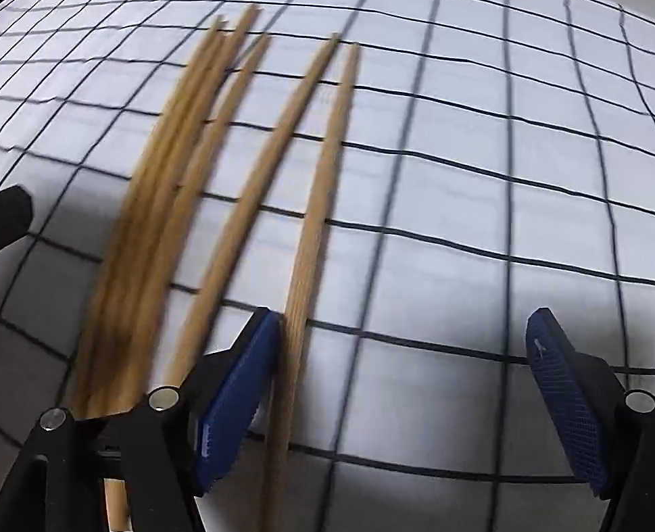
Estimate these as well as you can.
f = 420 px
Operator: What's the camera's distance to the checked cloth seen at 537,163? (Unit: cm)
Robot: 16.1cm.
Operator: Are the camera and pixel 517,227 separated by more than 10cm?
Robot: Yes.
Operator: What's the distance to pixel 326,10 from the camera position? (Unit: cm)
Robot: 22.3cm.
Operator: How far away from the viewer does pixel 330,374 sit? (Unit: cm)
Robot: 12.3cm.
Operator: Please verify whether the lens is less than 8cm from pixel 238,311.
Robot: No.
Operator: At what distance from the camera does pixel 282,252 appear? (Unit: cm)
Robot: 14.3cm.
